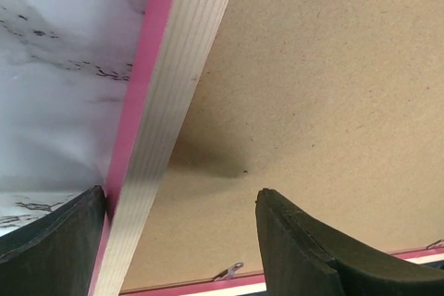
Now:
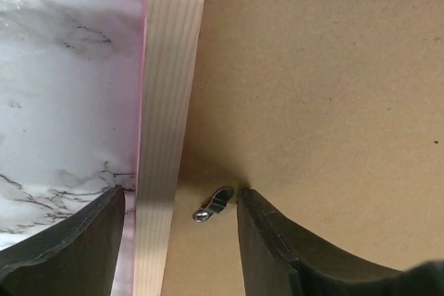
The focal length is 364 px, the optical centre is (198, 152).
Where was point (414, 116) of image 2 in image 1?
out of view
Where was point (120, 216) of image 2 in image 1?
on the gripper
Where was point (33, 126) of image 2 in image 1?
out of view
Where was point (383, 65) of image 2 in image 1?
out of view
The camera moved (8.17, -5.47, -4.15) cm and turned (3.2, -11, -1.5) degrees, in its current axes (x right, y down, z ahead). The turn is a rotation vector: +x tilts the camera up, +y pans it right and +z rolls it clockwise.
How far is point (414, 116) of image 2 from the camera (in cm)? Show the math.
Same point in image 1: out of view, so can't triangulate
Depth ~ 13.6 cm
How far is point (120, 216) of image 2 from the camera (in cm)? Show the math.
Same point in image 1: it moves with the camera, so can't triangulate
Depth ~ 14.5 cm
